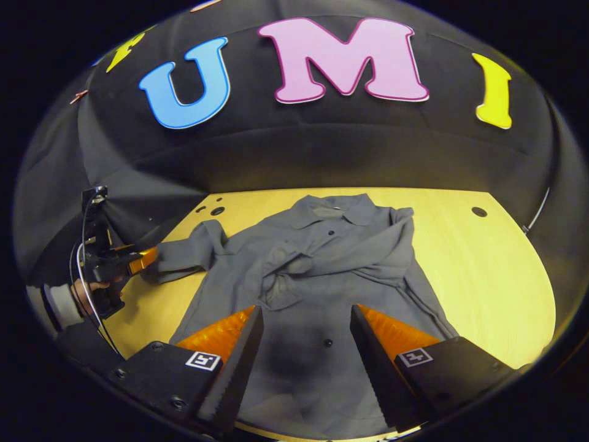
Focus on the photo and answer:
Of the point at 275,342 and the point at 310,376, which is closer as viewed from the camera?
the point at 310,376

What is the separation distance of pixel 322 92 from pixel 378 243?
39.9 centimetres

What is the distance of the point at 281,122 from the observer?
1.481 feet

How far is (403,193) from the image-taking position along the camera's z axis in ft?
1.748

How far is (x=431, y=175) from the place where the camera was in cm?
48.5

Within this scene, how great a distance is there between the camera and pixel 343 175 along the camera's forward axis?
566mm

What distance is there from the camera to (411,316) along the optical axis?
23.4 cm

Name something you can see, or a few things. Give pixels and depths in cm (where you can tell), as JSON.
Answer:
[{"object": "yellow wooden table", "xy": [492, 270]}, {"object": "thin cable", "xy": [536, 215]}, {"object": "grey button-up shirt", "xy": [332, 258], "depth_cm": 35.5}]

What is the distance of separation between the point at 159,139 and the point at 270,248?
1.844ft

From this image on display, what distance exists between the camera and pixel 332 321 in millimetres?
267

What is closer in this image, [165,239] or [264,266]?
[264,266]

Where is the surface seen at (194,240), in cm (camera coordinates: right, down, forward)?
(-23.2, 4.9, 41.6)

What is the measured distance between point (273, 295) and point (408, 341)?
0.913 feet

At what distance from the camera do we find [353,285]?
0.322 metres

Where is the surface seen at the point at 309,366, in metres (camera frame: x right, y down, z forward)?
(0.018, 0.232, 0.205)

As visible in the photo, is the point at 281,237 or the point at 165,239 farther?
the point at 165,239

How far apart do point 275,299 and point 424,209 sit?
1.482ft

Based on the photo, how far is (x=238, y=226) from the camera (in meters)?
0.558
